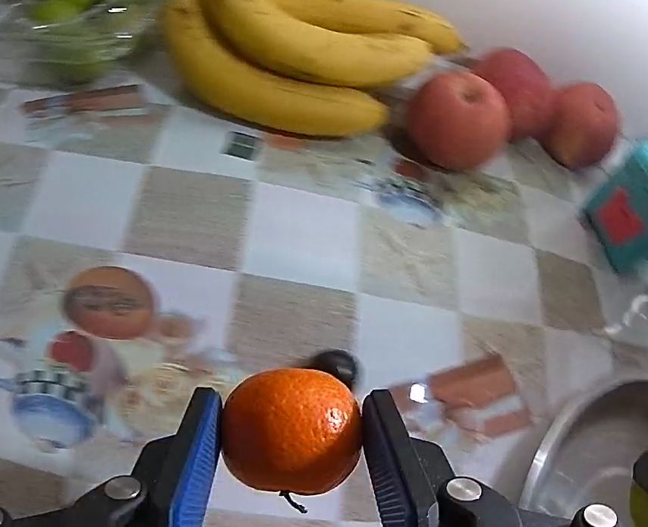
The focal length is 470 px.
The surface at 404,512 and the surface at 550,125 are 383 mm apart.
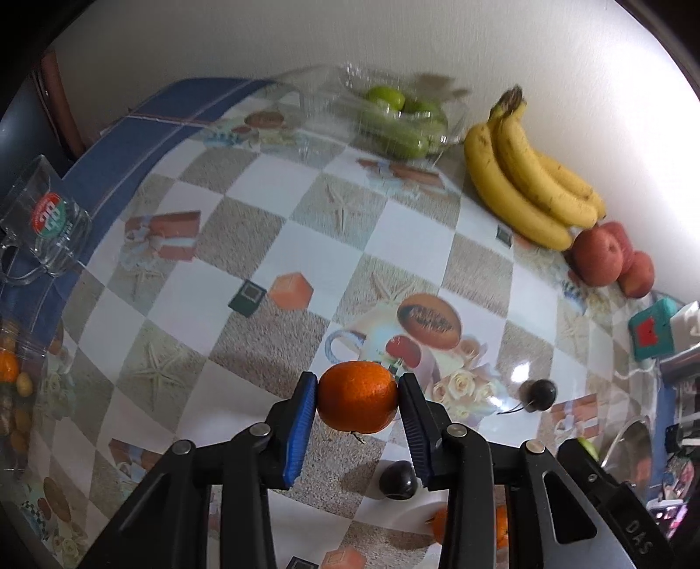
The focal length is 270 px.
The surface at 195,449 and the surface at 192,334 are 124 mm apart.
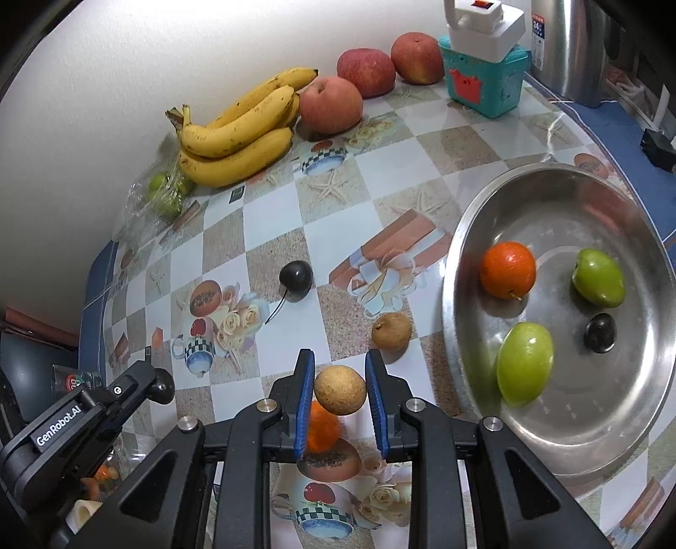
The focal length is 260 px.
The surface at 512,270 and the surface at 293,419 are 142 mm apart.
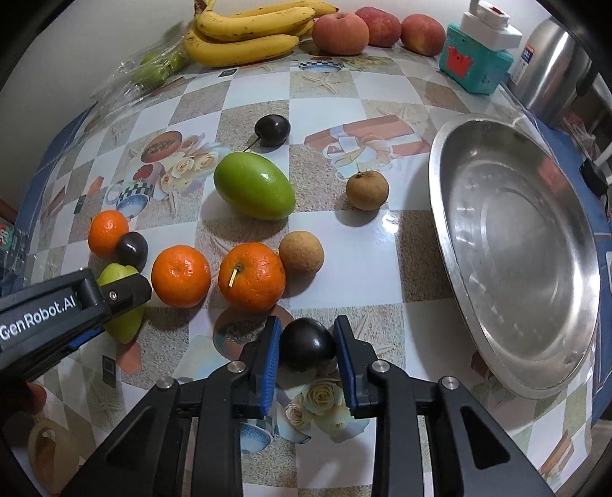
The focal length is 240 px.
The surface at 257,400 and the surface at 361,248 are 105 mm apart.
